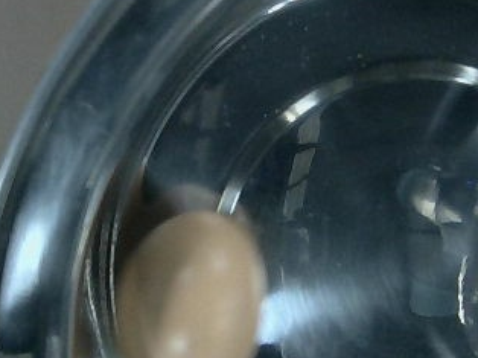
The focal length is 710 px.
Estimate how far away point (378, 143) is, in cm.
23.5
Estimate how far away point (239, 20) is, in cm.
20.4
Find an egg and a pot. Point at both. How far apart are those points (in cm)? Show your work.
Egg: at (192, 281), depth ≈ 19.2 cm
Pot: at (391, 40), depth ≈ 22.5 cm
Offset in the image plane ≈ 9.6 cm
Depth offset = 22.5 − 19.2 = 3.3 cm
Straight-line distance = √(offset in the image plane² + depth offset²) = √(9.6² + 3.3²) = 10.2 cm
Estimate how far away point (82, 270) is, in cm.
14.7
